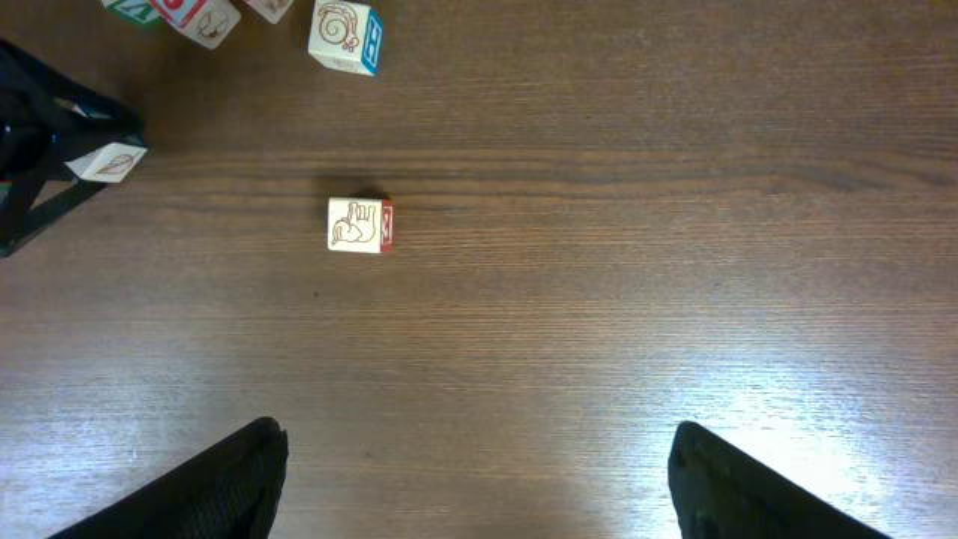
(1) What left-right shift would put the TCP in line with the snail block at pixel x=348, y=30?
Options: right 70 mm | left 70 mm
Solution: left 70 mm
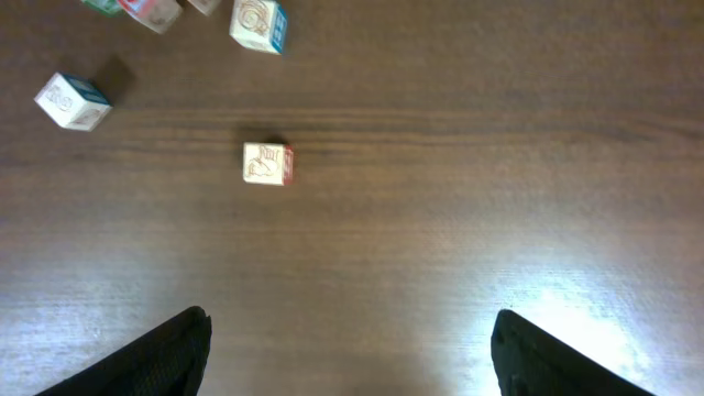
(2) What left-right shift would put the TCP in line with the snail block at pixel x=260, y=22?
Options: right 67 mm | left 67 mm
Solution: left 67 mm
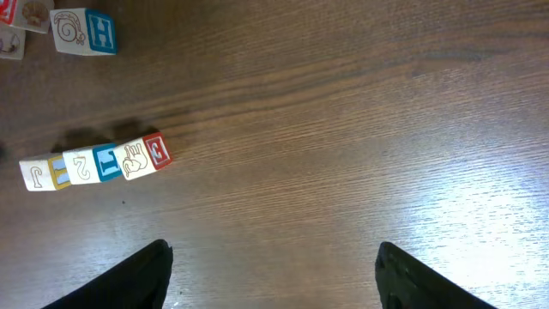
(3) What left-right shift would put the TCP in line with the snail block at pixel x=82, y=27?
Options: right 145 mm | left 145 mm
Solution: left 145 mm
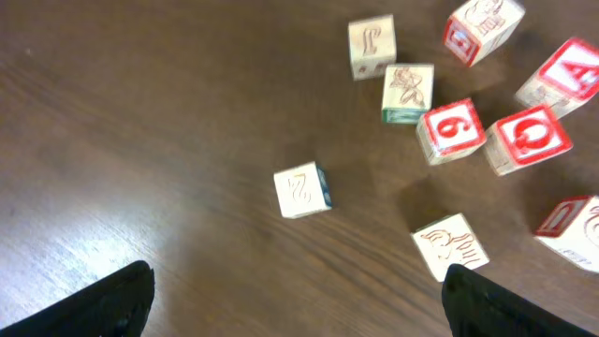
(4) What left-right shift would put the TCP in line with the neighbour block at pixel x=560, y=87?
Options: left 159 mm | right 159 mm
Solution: right 159 mm
